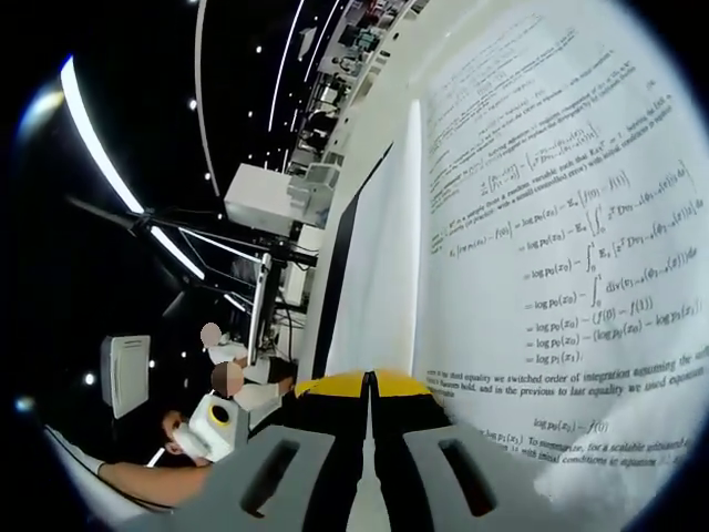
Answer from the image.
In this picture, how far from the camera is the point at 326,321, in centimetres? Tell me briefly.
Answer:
Somewhere near 33.8 centimeters.
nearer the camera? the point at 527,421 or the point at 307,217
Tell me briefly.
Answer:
That would be the point at 527,421.
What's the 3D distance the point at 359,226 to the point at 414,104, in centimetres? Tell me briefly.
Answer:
Looks like 16.3 centimeters.
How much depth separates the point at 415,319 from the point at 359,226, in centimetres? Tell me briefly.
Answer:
I'd say 18.1 centimeters.
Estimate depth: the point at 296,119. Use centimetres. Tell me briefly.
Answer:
457.4 centimeters.
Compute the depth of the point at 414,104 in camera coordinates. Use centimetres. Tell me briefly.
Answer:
Approximately 18.3 centimeters.
